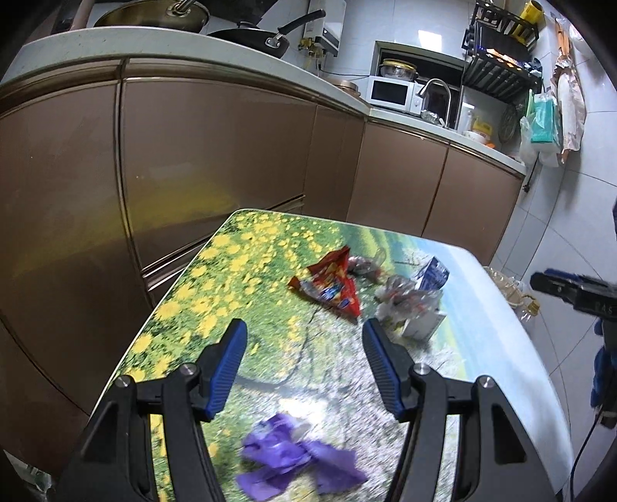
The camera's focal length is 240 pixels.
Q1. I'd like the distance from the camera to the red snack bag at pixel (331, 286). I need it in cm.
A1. 29.2 cm

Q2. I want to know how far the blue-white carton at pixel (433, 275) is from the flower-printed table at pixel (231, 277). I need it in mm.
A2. 282 mm

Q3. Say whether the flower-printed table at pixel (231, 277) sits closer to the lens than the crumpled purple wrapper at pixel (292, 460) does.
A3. no

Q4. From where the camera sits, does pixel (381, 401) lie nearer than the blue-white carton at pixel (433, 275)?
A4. yes

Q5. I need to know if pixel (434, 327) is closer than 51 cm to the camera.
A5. yes

